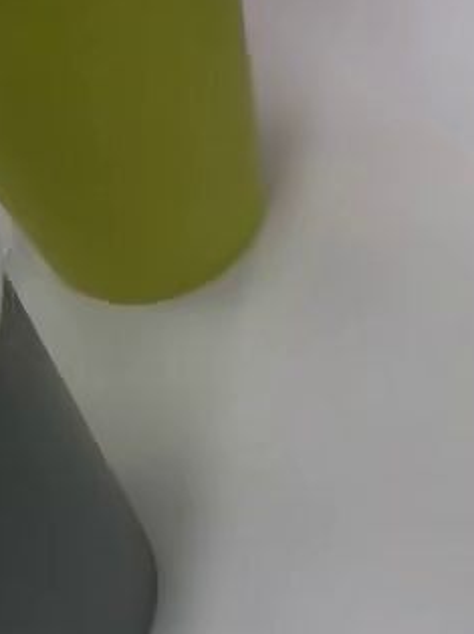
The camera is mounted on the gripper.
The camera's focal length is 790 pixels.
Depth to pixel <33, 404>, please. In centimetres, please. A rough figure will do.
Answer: 27 cm.
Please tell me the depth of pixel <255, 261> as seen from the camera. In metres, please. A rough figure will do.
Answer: It's 0.52 m away.
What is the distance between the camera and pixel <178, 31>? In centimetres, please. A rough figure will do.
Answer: Looks like 39 cm.
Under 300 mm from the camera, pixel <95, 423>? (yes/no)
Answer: No.
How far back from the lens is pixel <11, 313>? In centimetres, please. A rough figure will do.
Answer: It's roughly 25 cm from the lens.
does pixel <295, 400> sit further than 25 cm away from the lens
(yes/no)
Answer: Yes.
